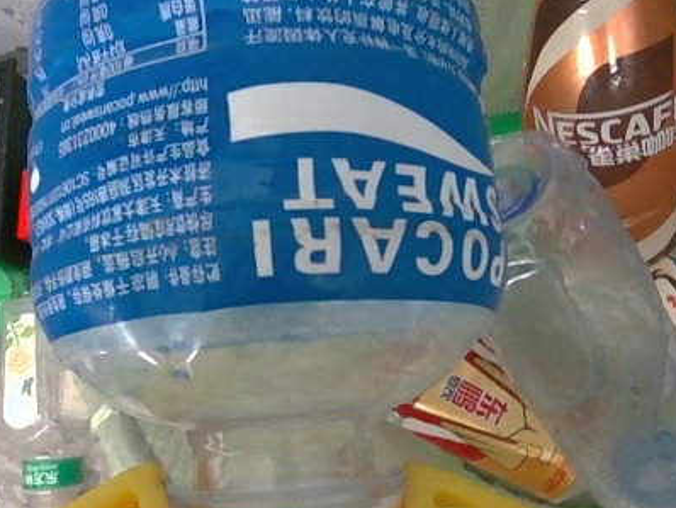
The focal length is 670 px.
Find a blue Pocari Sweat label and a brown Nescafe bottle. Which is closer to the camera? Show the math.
Blue Pocari Sweat label: at (260, 133), depth: about 6.9 cm
Brown Nescafe bottle: at (610, 65), depth: about 21.0 cm
Comparison: 6.9 < 21.0
Closer: blue Pocari Sweat label
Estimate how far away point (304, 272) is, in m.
0.067
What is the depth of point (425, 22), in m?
0.080
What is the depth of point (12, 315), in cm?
46.7
